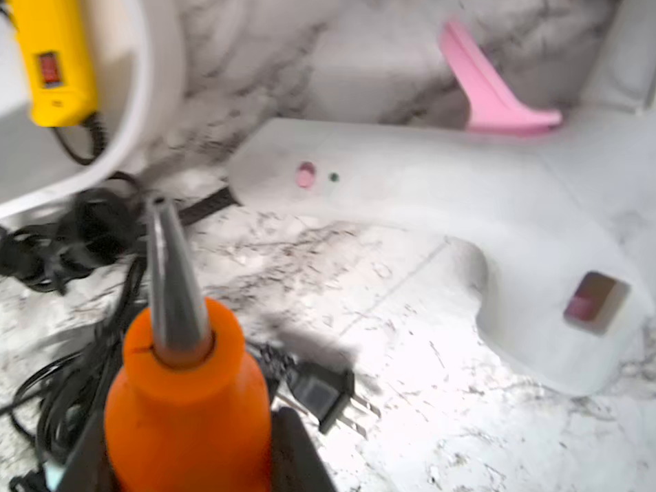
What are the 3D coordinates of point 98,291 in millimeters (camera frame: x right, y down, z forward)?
(-129, 25, 244)

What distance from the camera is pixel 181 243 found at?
0.243 ft

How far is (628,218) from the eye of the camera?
16.6 cm

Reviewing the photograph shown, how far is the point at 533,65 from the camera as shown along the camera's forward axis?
7.56 inches

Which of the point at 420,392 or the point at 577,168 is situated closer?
the point at 577,168

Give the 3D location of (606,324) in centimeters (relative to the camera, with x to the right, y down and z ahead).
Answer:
(8.0, 2.0, 17.7)

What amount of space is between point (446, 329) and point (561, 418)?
5.0cm

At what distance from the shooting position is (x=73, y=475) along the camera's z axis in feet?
0.238

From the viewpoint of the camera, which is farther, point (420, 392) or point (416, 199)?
point (420, 392)

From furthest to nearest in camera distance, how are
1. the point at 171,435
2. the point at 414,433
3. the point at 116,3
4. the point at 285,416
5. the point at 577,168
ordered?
the point at 414,433
the point at 116,3
the point at 577,168
the point at 285,416
the point at 171,435

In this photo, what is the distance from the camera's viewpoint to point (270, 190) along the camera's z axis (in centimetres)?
18.4

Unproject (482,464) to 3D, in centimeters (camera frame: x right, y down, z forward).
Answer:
(6.0, 8.4, 23.7)

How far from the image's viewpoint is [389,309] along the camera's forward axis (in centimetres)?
22.5

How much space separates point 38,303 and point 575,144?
0.269 m

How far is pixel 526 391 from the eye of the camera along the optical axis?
0.226 metres

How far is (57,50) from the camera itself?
17.5 cm

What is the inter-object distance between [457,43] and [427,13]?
0.95 inches

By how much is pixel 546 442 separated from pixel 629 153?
119mm

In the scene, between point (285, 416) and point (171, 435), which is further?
point (285, 416)

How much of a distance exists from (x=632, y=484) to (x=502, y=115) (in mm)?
144

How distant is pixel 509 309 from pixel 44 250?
0.688 ft

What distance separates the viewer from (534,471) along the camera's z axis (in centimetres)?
23.5

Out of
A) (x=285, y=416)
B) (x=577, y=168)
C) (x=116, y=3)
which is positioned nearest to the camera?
(x=285, y=416)
